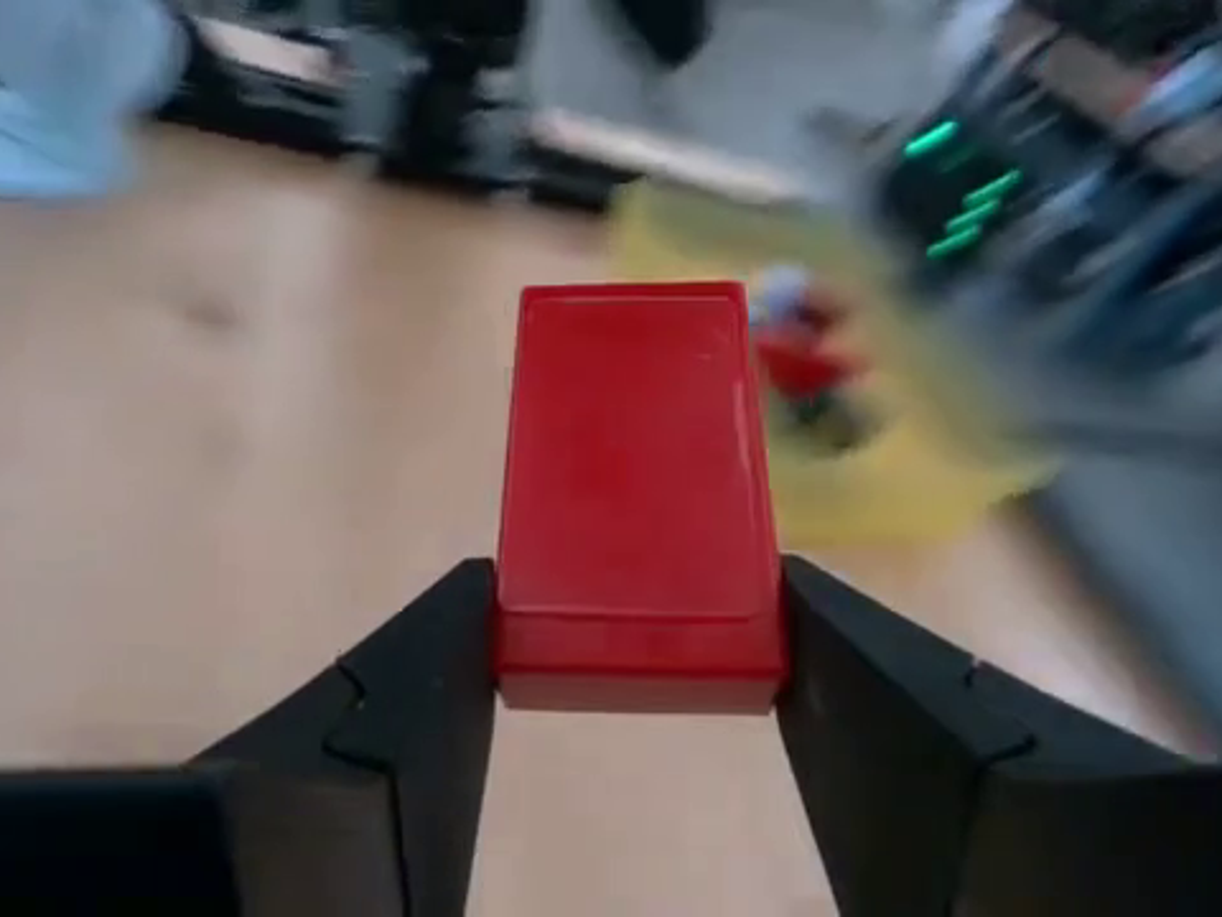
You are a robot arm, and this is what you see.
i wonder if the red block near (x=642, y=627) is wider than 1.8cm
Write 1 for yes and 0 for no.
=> 1
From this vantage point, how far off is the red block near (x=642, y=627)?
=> The z-distance from the camera to the red block near (x=642, y=627) is 9.6cm.
